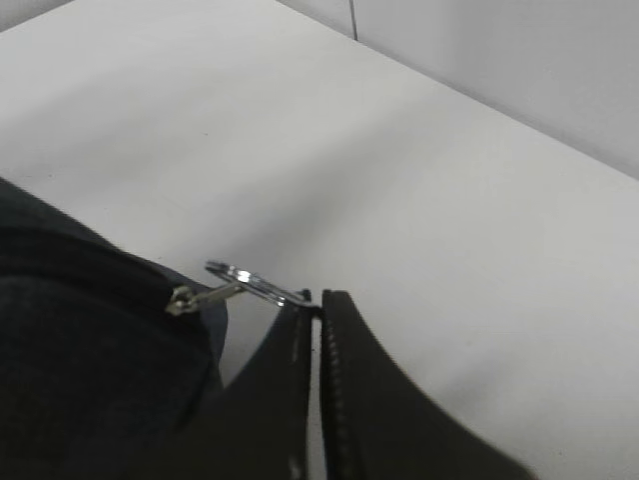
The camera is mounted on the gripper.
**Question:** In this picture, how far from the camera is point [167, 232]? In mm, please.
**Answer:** 342

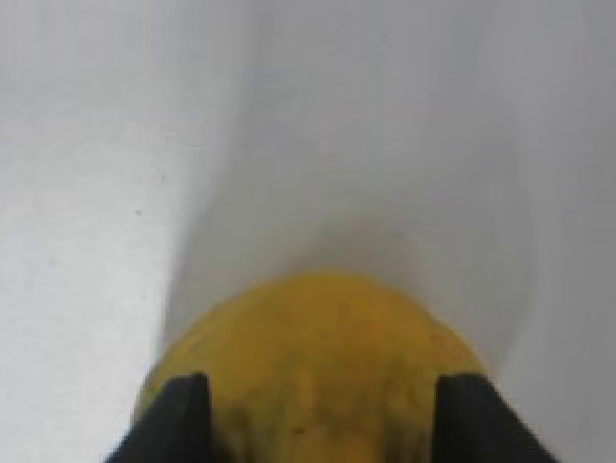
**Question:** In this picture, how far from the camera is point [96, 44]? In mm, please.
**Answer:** 162

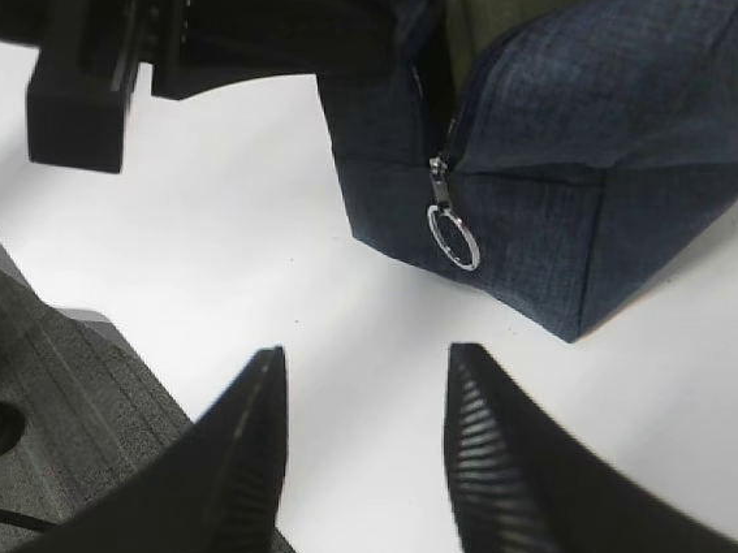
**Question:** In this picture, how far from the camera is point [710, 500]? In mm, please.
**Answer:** 239

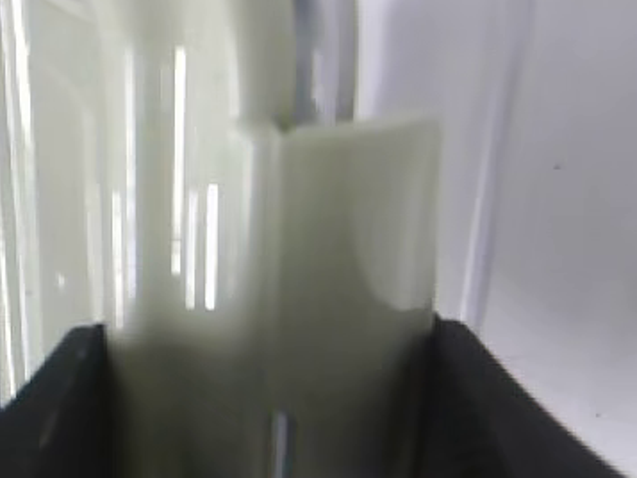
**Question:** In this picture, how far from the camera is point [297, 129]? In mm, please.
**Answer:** 86

